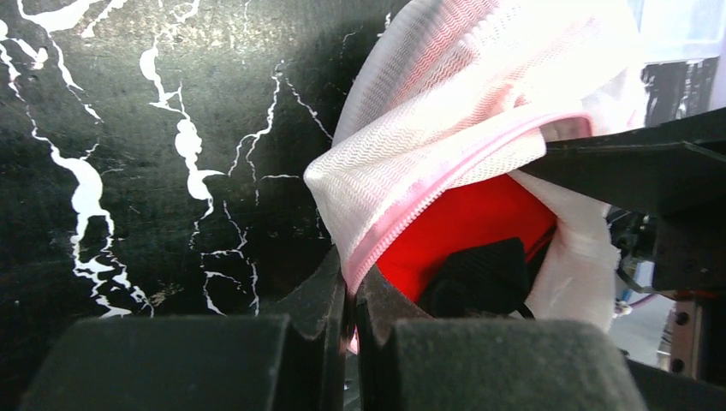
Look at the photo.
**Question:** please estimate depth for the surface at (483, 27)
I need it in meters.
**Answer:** ~0.116 meters

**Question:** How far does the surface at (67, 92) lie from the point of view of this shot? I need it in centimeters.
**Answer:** ~10.7 centimeters

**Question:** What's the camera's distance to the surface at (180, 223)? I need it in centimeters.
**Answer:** ~13.2 centimeters

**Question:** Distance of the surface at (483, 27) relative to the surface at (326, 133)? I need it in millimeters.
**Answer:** ~73 millimeters

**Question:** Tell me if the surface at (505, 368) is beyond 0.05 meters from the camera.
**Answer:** no

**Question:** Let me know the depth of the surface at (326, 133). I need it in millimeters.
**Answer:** ~161 millimeters

